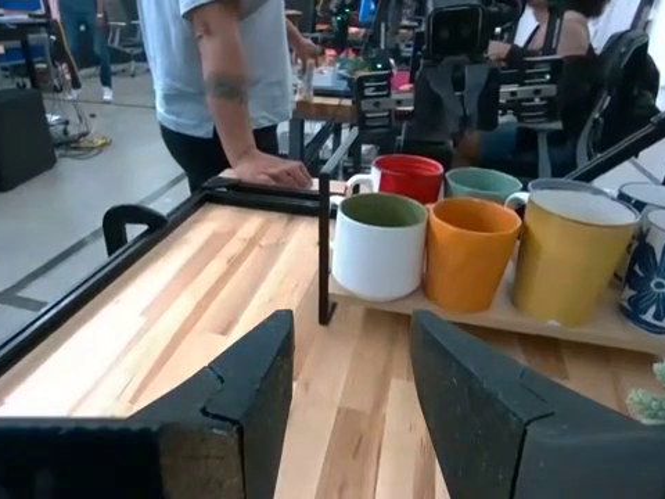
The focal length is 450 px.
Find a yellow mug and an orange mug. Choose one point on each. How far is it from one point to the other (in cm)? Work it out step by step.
Yellow mug: at (581, 223), depth ≈ 39.1 cm
Orange mug: at (485, 243), depth ≈ 41.7 cm
Offset across the image ≈ 7.7 cm
Depth offset = 41.7 − 39.1 = 2.6 cm
Distance = √(offset across the image² + depth offset²) = √(7.7² + 2.6²) = 8.1 cm
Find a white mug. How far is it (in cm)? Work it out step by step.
Position in the image: (377, 243)
Edge pixels: (331, 247), (424, 247)
Size in pixels = 424 − 331 = 93 px
Actual size ≈ 9.7 cm
Depth = focal length × actual size / size in pixels = 450 × 9.7 / 93 = 46.9 cm
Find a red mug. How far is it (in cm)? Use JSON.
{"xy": [405, 173], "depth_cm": 56.4}
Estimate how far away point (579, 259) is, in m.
0.41
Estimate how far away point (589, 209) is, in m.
0.41
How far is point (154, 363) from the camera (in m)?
0.45
